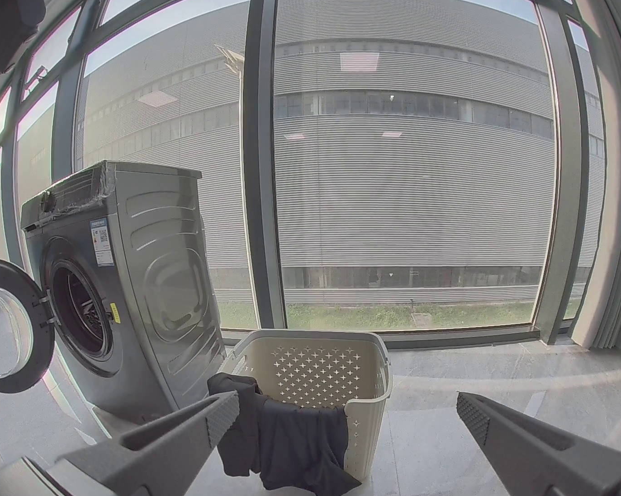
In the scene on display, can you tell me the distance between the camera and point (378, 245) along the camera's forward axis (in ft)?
3.379

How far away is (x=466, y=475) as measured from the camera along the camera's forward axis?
369 mm

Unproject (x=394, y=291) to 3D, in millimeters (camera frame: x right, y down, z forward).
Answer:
(400, 203, 1060)

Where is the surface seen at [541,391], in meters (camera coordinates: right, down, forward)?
(0.925, 0.564, 0.556)

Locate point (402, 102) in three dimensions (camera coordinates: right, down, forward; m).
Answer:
(0.370, -0.632, 0.878)

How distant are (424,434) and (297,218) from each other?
97.7 cm

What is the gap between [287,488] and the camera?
0.431 metres

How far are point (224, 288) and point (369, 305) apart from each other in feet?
2.436

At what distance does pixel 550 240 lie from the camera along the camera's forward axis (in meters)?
0.869

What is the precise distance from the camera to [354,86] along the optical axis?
0.887m

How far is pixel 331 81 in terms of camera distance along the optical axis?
0.893 meters

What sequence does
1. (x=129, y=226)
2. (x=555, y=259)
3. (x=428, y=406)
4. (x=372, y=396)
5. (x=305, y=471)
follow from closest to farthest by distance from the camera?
(x=305, y=471)
(x=129, y=226)
(x=372, y=396)
(x=428, y=406)
(x=555, y=259)

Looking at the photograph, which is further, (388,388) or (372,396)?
(372,396)

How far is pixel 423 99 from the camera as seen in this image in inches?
33.83

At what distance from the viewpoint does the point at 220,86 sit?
0.997m

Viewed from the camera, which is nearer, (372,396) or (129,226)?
(129,226)

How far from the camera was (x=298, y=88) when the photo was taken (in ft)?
3.018

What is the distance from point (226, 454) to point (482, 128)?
57.16 inches

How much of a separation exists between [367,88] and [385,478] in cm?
138.0

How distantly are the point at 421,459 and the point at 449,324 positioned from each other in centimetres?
75.0

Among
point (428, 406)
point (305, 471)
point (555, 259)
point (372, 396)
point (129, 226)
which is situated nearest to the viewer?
point (305, 471)

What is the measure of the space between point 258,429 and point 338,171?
94.3 cm

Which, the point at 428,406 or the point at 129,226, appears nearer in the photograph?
the point at 129,226
